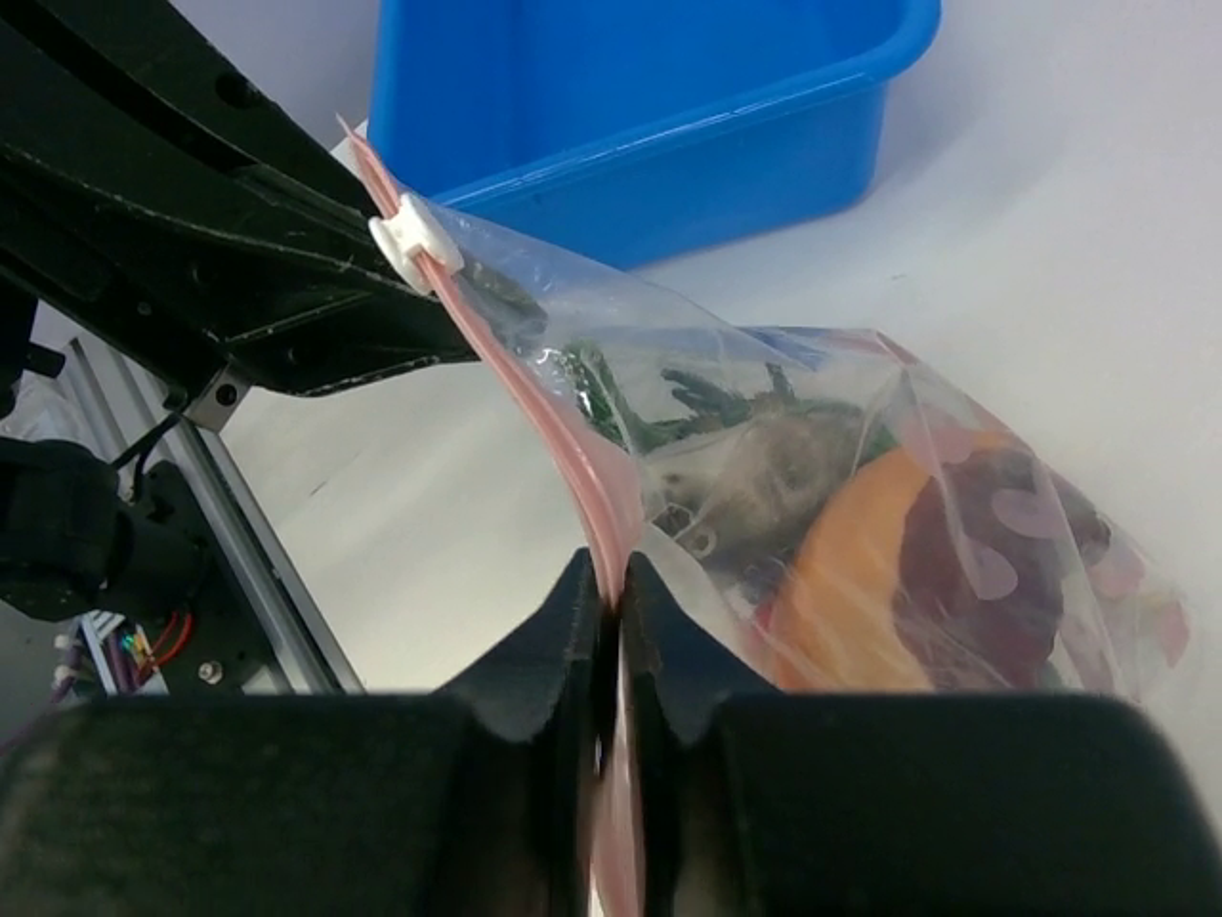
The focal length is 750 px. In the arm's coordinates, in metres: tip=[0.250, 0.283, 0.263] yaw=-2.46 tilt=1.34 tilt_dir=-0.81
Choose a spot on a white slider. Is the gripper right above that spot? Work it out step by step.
White slider: at (413, 234)
Where the gripper would land: (780, 718)
Gap right in the image ≈ -0.014 m
Gap up in the image ≈ 0.040 m
Image right, in the arm's axes = (cos(yaw), sin(yaw)) = (cos(-2.46), sin(-2.46)) = (-0.777, -0.630)
Image up, in the arm's axes = (-sin(yaw), cos(yaw)) = (0.630, -0.777)
Move = gap right × image right + gap up × image up = -0.014 × (-0.777, -0.630) + 0.040 × (0.630, -0.777) = (0.036, -0.022) m
New position = tip + move = (0.250, 0.283) + (0.036, -0.022) = (0.286, 0.261) m
Length of the move = √(0.036² + (-0.022)²) = 0.042 m
Lined up (within 0.02 m)? 0.042 ≥ 0.02, so no
